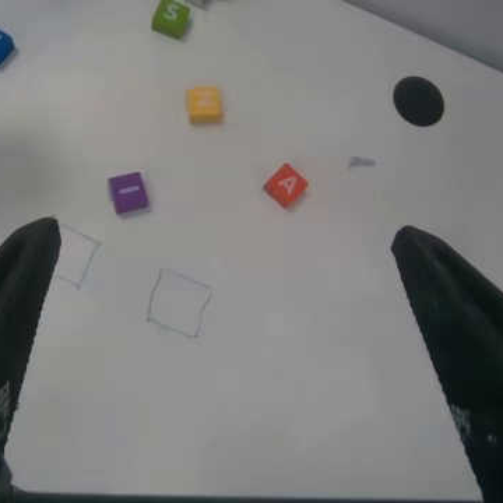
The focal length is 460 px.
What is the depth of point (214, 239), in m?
0.422
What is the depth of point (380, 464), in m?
0.401
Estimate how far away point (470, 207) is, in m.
0.469
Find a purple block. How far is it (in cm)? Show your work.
Location: (127, 183)
Edge pixels: (124, 174), (132, 210)
Size in pixels = sqrt((132 - 124)^2 + (210 - 174)^2) = 37 px
True size ≈ 3.3 cm
Distance = focal length * true size / size in pixels = 460 * 3.3 / 37 = 41.0 cm
